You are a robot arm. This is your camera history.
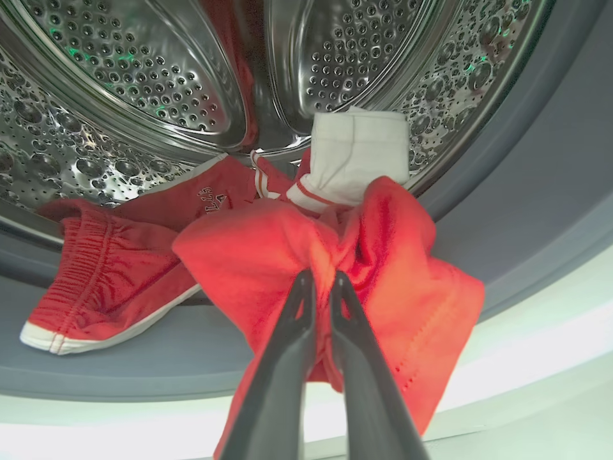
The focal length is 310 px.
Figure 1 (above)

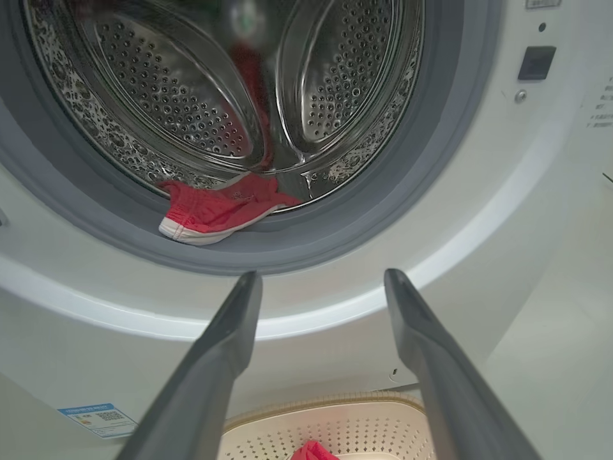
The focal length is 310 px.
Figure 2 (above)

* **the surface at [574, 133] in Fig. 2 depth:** 20.8 centimeters.
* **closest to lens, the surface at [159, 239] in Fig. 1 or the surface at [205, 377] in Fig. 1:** The surface at [205, 377] in Fig. 1.
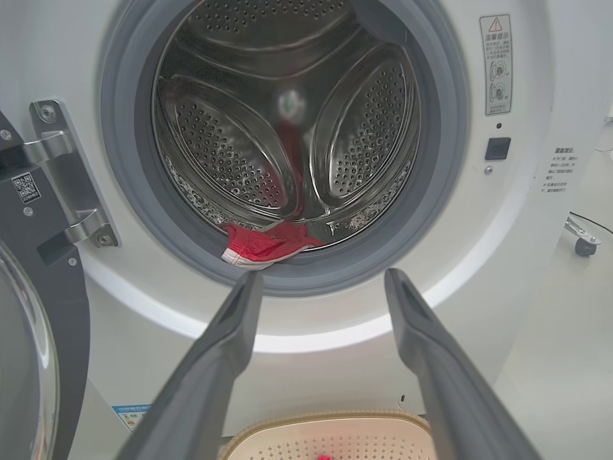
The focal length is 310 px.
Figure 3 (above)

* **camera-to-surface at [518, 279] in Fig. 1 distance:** 10.8 centimeters.
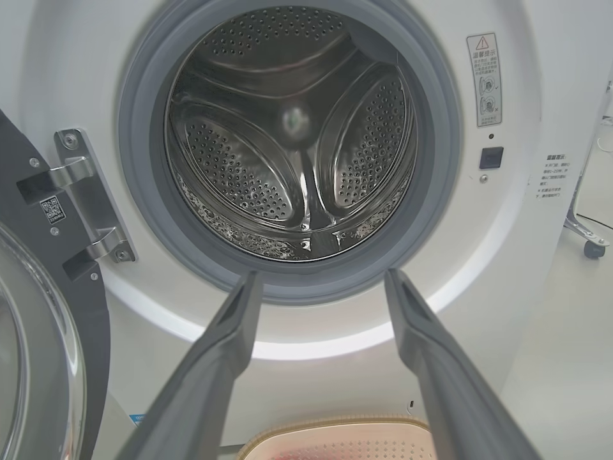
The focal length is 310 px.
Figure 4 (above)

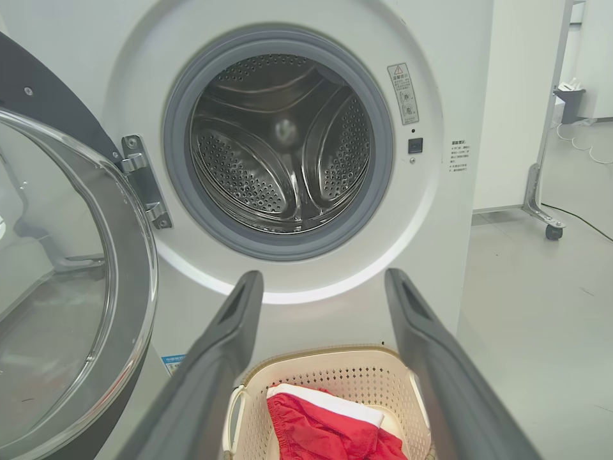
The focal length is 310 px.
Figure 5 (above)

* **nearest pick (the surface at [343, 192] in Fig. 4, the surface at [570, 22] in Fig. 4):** The surface at [570, 22] in Fig. 4.
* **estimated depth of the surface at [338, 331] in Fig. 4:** 39.4 centimeters.
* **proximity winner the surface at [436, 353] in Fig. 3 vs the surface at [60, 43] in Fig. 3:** The surface at [436, 353] in Fig. 3.
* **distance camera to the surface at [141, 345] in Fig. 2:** 29.1 centimeters.
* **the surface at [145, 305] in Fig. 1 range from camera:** 16.7 centimeters.
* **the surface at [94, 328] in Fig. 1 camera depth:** 14.8 centimeters.
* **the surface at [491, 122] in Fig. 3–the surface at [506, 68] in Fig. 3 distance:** 4.4 centimeters.
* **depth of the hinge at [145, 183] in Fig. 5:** 43.7 centimeters.
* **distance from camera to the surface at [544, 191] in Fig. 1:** 9.8 centimeters.
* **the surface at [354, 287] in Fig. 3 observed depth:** 35.9 centimeters.
